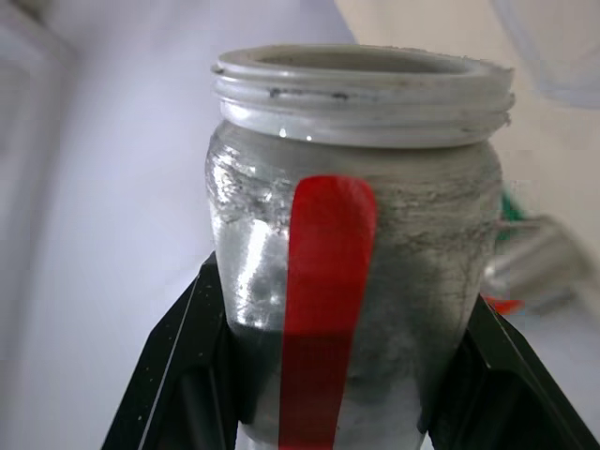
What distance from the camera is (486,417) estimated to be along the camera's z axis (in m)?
0.06

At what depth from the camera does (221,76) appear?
57 millimetres

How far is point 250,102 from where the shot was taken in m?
0.06

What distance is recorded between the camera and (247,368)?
63 mm

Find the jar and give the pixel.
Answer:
(356,234)

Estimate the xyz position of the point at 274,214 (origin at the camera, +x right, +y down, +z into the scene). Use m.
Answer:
(-0.004, -0.002, 0.055)

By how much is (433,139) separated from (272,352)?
41mm

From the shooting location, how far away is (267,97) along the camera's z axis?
54mm

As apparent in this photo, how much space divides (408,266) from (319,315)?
0.049ft

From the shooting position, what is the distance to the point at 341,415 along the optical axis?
62 millimetres

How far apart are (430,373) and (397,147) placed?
1.52 inches

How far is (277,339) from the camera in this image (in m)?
0.06

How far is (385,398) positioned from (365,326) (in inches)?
0.62

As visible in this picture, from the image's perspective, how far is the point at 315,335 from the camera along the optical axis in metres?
0.06

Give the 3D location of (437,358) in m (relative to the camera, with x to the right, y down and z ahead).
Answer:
(0.023, 0.022, 0.061)
